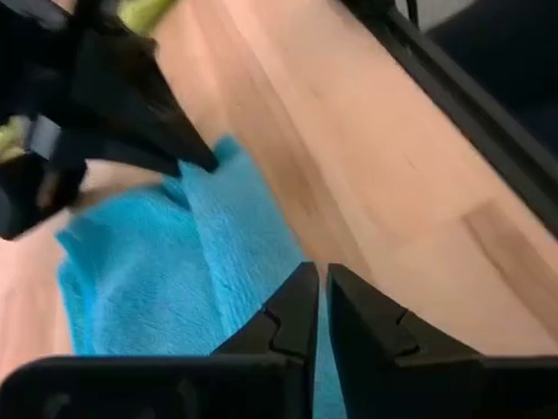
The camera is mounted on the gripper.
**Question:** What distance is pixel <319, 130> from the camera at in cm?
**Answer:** The camera is 19.8 centimetres from pixel <319, 130>.

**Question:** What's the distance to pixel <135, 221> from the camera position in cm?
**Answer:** Close to 21.2 centimetres.

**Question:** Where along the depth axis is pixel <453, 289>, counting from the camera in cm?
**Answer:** 13.7 centimetres, roughly.

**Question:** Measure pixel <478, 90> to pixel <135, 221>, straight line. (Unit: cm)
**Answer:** Best guess: 18.7 centimetres.

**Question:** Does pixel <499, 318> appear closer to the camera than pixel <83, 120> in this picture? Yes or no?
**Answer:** yes

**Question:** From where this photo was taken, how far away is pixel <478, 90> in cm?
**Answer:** I'd say 17.0 centimetres.

